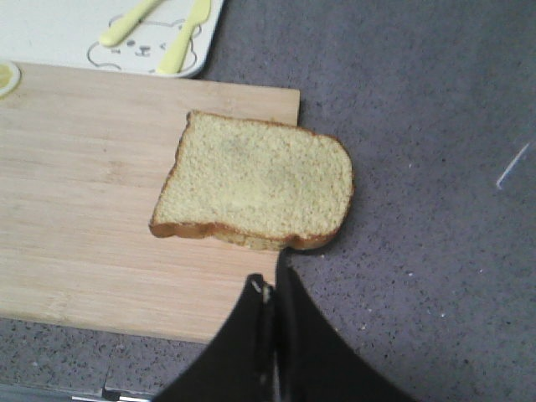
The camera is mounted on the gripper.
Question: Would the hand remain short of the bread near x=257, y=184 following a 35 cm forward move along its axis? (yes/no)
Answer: no

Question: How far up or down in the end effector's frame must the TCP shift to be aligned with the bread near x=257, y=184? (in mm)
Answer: down 35 mm

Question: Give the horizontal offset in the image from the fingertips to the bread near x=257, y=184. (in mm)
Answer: left 10 mm

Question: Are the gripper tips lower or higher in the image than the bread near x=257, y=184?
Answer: lower

